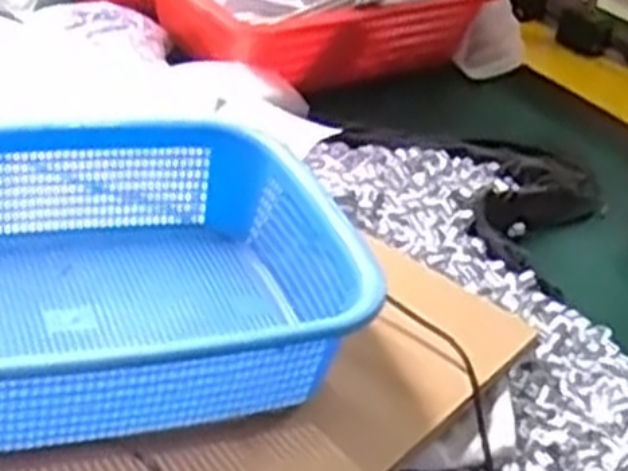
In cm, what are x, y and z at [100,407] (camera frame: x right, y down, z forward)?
(-9.9, 8.0, 47.3)

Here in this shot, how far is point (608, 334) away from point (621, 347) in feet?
0.050

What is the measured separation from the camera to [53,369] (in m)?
0.437

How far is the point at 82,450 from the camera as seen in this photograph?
48.9 centimetres

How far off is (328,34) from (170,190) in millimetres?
297

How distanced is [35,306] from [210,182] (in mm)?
141

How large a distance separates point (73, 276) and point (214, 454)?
144 millimetres

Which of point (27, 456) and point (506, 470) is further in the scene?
point (506, 470)

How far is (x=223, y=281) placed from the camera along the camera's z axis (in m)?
0.588

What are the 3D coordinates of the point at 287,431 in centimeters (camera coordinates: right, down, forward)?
(-1.4, 10.0, 53.0)

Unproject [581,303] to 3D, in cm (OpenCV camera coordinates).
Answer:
(18.9, 4.8, 74.9)

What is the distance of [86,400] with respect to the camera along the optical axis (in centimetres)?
46.4

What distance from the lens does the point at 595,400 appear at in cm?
63.3

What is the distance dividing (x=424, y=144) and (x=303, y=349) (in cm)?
41.1

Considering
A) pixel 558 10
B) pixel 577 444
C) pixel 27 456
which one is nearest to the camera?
pixel 27 456

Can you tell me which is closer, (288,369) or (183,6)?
(288,369)

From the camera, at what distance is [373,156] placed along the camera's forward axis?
845 millimetres

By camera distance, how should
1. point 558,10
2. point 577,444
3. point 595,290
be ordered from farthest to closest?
point 558,10 → point 595,290 → point 577,444

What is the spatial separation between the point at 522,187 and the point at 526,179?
1.7 centimetres

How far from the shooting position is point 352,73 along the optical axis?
0.985 meters

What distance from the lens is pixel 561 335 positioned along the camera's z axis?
27.05 inches

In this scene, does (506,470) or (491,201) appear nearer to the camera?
(506,470)

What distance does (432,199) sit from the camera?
79.7 centimetres
